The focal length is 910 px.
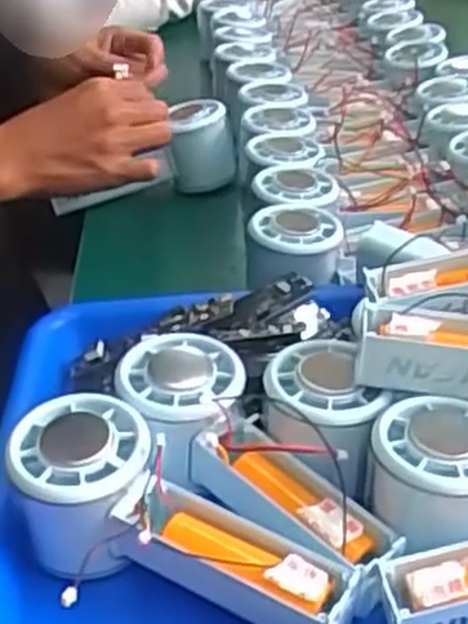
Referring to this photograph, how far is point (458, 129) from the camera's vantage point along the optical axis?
26.78 inches

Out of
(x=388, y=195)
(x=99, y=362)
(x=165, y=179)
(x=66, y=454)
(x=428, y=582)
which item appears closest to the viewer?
(x=428, y=582)

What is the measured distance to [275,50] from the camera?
2.887ft

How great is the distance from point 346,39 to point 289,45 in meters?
0.057

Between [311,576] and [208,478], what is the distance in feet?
0.235

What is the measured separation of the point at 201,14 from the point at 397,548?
2.649 feet

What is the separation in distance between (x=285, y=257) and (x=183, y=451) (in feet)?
0.578

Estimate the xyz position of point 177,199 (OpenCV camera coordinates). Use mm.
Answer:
(-47, -93, 756)

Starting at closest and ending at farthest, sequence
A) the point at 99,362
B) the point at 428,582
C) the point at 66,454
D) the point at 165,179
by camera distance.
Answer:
the point at 428,582 < the point at 66,454 < the point at 99,362 < the point at 165,179

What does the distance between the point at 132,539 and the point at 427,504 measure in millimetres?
124

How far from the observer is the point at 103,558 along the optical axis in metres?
0.388

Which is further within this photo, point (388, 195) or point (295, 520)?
point (388, 195)

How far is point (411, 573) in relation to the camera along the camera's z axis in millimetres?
343

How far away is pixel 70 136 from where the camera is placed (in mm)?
659

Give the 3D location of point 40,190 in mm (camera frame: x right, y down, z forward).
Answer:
(-142, -90, 678)

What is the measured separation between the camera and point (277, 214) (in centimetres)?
56.8

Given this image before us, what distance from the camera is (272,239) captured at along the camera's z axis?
0.546 metres

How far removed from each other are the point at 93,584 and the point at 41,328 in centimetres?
17.0

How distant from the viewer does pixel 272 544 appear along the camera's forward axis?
357 millimetres

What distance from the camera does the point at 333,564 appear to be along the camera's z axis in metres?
0.348

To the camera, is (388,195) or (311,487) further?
(388,195)

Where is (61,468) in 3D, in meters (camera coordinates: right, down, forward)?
(-0.068, 0.062, 0.365)

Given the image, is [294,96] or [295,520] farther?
[294,96]
